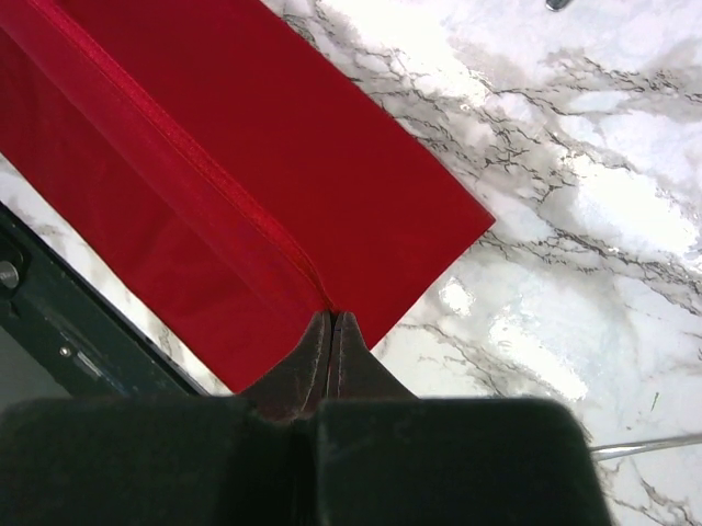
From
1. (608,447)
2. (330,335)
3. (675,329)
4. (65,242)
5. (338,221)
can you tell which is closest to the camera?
(330,335)

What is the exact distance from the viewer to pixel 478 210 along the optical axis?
274 millimetres

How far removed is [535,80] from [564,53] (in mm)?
20

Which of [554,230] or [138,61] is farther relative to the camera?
[554,230]

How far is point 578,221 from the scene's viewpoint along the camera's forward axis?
26.2 centimetres

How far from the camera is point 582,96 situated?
245mm

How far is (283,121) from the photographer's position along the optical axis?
251 mm

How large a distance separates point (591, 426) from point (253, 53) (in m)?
0.329

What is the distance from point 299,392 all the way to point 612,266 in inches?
9.76

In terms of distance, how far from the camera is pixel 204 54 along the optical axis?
0.827 ft

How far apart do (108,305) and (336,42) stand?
13.02 inches

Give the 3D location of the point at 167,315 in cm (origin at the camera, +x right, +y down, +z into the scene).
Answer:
(-17.1, 4.6, 39.2)

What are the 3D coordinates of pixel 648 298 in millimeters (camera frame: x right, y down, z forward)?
(179, 20, 258)

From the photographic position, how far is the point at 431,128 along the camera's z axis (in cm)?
27.8

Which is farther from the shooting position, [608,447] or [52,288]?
[52,288]

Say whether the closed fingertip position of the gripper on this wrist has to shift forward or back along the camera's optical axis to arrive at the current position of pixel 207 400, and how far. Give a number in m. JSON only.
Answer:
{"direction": "back", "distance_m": 0.115}

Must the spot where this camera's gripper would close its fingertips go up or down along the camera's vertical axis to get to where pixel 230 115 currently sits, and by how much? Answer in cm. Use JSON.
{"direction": "up", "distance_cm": 10.4}

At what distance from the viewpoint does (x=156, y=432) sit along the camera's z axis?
32 millimetres

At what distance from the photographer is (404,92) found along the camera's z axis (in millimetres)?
278

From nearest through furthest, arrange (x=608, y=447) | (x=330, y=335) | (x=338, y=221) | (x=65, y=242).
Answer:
(x=330, y=335) < (x=338, y=221) < (x=608, y=447) < (x=65, y=242)

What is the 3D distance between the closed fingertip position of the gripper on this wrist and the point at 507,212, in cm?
17.1

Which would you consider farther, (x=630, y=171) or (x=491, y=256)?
(x=491, y=256)

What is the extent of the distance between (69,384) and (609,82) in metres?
0.562

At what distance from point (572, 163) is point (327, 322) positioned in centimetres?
20.1

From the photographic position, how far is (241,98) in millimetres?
249

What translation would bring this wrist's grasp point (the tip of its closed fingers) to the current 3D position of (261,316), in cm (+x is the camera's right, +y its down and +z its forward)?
(-7.0, 2.2, 20.4)

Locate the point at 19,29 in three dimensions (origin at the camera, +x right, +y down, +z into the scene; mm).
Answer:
(-210, -148, 267)
